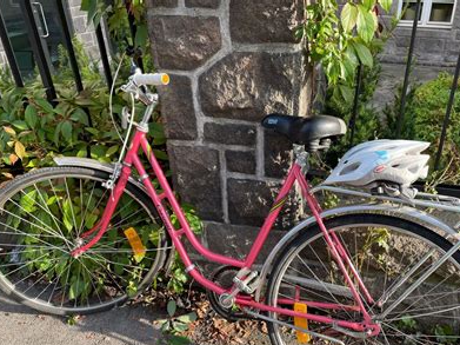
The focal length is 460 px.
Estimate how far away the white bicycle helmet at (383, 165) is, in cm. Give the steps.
Edges: (331, 171), (428, 172)
Actual size ≈ 34.5 cm
Size in pixels = √((428 - 331)² + (172 - 171)²) = 97 px
Depth = focal length × actual size / size in pixels = 460 × 34.5 / 97 = 163.6 cm
